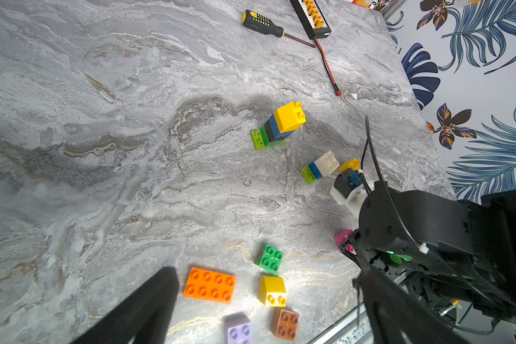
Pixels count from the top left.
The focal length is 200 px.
Q1. How far must I push the gripper forward so the fingertips line up with the small yellow brick at (355, 161)?
A1. 0.313m ahead.

Q2. For this image, determine the depth of the orange brick at (210, 286).
A2. 0.259m, roughly.

Q3. Check whether the orange brick at (210, 286) lies right of the TCP.
A3. No

Q4. If I wanted my jaws lined up with the small yellow brick at (355, 161), how far would I slide sideways?
A4. Estimate: 0.181m to the right.

